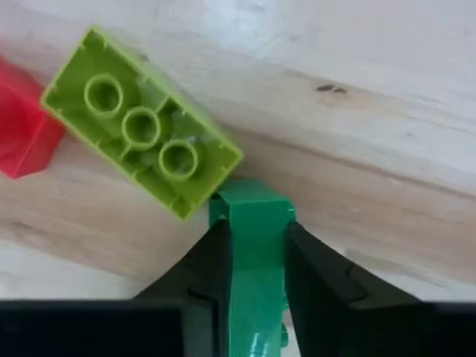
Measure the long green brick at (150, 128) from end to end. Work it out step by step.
Physical size ~ 5.7 cm
Edges: (67, 62), (220, 184)
Size in the image = sqrt((220 - 67)**2 + (184 - 62)**2) = 196 px
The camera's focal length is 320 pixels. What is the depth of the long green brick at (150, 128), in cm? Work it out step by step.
Depth = focal length * physical size / size in the image = 320 * 5.7 / 196 = 9.3 cm
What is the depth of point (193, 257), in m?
0.077
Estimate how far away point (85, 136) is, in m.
0.096
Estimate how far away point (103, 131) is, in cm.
9.9
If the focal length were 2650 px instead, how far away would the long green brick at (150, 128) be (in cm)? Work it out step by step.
Depth = focal length * physical size / size in the image = 2650 * 5.7 / 196 = 77.1 cm
